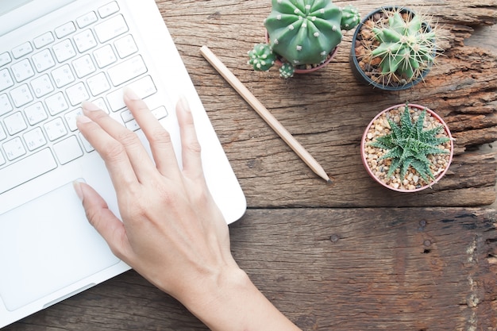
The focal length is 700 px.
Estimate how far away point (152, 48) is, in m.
0.58
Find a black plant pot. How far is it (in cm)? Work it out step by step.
Location: (363, 74)
Edges: (379, 8), (384, 90)
Span in pixels = sqrt((384 - 379)^2 + (90 - 8)^2) = 82 px
Real span ≈ 7.0 cm
Depth = focal length * real span / span in pixels = 700 * 7.0 / 82 = 59.8 cm
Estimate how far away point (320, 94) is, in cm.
62.6
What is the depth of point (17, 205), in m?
0.58
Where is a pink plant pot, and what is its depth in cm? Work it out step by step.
Location: (399, 189)
Edges: (360, 155), (452, 141)
Span in pixels = sqrt((452 - 360)^2 + (155 - 141)^2) = 93 px
Real span ≈ 8.1 cm
Depth = focal length * real span / span in pixels = 700 * 8.1 / 93 = 61.0 cm
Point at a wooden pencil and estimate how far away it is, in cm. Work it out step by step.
Location: (263, 113)
Edges: (202, 48), (330, 181)
Span in pixels = sqrt((330 - 202)^2 + (181 - 48)^2) = 185 px
Real span ≈ 16.5 cm
Depth = focal length * real span / span in pixels = 700 * 16.5 / 185 = 62.4 cm
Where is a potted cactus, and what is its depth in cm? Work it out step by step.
Location: (406, 148)
Edges: (361, 151), (452, 144)
Span in pixels = sqrt((452 - 361)^2 + (151 - 144)^2) = 91 px
Real span ≈ 7.9 cm
Depth = focal length * real span / span in pixels = 700 * 7.9 / 91 = 60.8 cm
